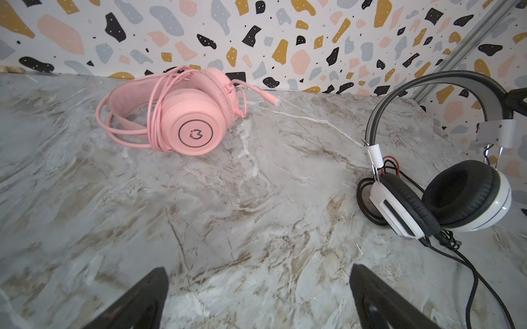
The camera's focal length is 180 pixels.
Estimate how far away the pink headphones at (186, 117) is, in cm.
28.6
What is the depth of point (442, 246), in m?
0.336
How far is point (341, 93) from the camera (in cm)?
60.1
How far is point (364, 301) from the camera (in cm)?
8.3
